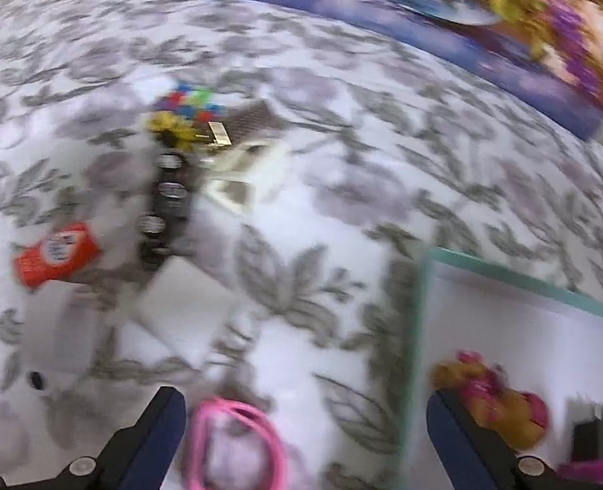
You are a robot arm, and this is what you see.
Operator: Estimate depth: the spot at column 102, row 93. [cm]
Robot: 24.4 centimeters
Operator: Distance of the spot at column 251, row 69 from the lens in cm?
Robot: 27.5 centimeters
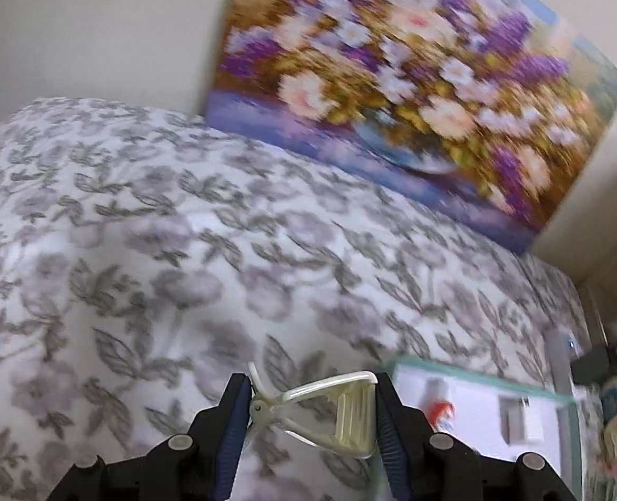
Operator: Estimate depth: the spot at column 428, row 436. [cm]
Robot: 7.0 centimeters
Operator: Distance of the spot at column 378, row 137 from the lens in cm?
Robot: 44.3 centimeters
